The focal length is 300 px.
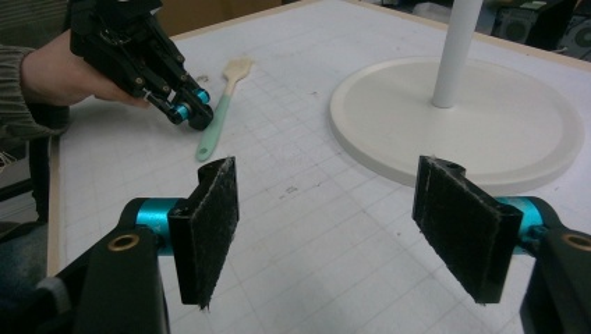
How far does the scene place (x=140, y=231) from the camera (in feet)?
0.219

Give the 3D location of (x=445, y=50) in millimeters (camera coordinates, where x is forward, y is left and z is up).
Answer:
(245, -122, 95)

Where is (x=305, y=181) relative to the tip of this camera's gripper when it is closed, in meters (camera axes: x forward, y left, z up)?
(0.124, 0.001, -0.003)

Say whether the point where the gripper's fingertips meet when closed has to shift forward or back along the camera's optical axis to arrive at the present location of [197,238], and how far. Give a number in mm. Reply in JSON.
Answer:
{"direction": "back", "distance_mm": 43}

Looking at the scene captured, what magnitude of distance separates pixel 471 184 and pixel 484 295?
0.091 feet

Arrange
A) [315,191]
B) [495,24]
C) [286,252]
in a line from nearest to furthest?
[286,252], [315,191], [495,24]

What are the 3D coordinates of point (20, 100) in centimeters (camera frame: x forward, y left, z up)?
(27.6, 25.3, 6.1)

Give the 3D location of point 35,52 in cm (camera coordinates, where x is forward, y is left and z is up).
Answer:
(27.6, 23.9, 10.6)

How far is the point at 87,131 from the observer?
12.74 inches

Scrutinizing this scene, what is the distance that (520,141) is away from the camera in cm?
22.9

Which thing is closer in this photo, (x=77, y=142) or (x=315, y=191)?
(x=315, y=191)

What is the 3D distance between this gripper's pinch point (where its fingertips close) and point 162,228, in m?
0.057

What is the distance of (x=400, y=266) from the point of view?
0.178 m

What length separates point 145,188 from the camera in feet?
0.816

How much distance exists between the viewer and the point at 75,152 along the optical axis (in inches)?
11.74

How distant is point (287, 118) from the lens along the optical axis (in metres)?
0.303

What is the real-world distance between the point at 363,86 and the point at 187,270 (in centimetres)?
28.3

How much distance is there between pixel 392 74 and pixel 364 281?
0.237m

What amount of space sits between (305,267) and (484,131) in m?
0.181

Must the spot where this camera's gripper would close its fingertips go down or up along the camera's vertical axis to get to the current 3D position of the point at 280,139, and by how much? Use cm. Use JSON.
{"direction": "up", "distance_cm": 3.3}

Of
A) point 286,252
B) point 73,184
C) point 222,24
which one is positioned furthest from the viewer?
point 222,24

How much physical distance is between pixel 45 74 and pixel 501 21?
167.4 cm

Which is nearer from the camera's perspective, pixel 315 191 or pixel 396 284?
pixel 396 284

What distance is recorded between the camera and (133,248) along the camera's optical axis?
62 millimetres

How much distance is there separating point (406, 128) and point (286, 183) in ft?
0.366

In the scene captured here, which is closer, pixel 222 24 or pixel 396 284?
pixel 396 284

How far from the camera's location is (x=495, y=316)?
6.02 inches
